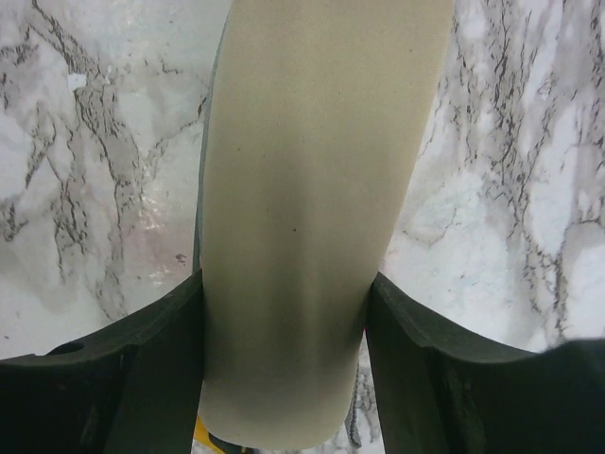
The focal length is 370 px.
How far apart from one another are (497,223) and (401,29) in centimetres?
12.4

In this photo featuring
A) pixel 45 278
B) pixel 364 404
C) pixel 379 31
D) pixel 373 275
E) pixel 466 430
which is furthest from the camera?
pixel 364 404

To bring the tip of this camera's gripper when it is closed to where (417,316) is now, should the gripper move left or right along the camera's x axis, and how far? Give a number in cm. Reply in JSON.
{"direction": "right", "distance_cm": 3.5}

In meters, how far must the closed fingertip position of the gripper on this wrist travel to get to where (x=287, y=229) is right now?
0.044

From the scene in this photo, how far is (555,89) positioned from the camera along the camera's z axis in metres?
0.171

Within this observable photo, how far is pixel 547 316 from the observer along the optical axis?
0.209m

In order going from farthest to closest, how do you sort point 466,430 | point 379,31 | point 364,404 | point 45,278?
point 364,404 > point 45,278 > point 379,31 > point 466,430

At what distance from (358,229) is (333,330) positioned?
0.116ft

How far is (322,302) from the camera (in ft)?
0.387

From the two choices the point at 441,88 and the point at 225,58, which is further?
the point at 441,88

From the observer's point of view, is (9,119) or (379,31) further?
(9,119)

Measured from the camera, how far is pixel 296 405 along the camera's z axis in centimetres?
12.9

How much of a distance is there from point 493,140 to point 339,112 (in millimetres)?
107

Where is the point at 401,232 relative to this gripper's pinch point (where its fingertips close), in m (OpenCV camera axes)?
(0.053, -0.018, 0.032)

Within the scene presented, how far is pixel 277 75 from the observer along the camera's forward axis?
9.9 centimetres

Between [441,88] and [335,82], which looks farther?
[441,88]

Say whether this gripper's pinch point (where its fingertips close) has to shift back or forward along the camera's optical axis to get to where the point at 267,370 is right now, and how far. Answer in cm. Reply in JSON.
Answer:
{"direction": "back", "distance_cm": 2.5}

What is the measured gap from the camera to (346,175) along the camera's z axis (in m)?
0.108

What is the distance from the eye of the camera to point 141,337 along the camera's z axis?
0.084 metres

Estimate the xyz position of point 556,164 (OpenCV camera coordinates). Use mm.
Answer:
(125, -32, 182)

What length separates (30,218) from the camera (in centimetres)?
15.5

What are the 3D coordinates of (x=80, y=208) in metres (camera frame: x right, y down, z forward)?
(-0.095, -0.009, 0.156)

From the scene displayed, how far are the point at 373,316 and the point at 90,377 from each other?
0.087 m

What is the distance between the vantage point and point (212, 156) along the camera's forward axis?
10.9cm

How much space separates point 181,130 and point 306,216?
3.07 inches

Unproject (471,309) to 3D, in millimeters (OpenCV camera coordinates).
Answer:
(90, 44, 200)

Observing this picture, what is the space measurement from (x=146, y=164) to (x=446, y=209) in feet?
0.457
